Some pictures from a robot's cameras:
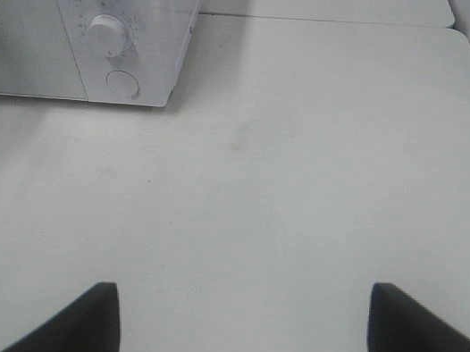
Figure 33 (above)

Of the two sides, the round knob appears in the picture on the left.
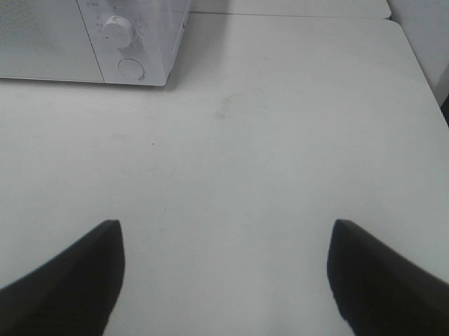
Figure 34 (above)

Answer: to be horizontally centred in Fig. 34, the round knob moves right.
